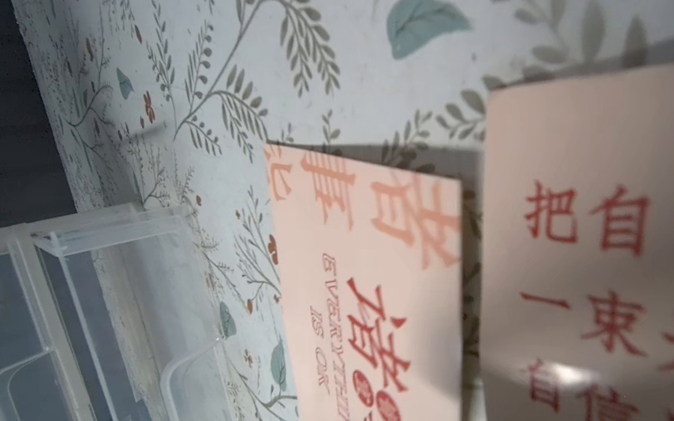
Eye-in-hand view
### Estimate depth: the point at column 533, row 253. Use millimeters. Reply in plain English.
I'd say 72mm.

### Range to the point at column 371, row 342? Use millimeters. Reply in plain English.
That's 126mm.

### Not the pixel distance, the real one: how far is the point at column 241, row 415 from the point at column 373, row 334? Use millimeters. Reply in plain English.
My estimate is 178mm.

